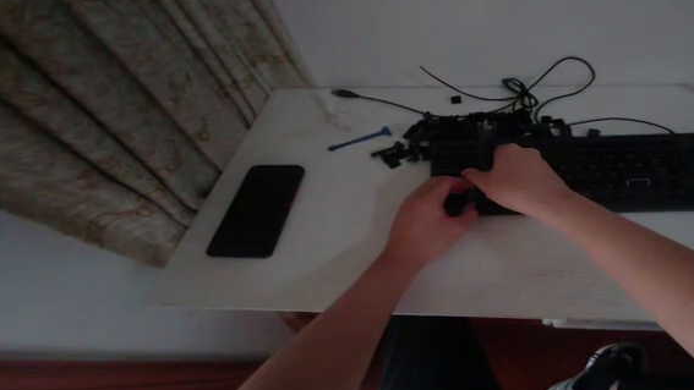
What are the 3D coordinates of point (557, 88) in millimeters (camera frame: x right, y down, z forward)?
(316, -212, 503)

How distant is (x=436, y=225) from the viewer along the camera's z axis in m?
0.409

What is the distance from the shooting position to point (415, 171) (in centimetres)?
51.4

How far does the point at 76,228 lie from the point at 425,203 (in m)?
0.323

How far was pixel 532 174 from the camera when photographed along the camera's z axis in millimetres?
319

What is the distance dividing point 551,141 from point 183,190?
0.480 metres

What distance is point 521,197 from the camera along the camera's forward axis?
31.5 cm

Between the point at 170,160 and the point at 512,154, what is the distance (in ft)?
1.226

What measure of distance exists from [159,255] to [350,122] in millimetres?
322

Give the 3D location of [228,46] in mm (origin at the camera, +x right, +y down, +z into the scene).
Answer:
(-148, -252, 505)

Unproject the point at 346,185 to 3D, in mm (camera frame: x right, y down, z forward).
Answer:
(3, -18, 532)

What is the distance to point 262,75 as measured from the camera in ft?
2.074

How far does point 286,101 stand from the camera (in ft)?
2.148

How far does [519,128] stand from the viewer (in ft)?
1.652

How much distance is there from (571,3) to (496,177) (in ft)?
1.438

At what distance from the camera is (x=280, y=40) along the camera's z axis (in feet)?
1.810

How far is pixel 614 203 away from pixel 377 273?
0.963 feet

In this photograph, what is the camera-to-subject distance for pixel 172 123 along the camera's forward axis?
1.554 ft
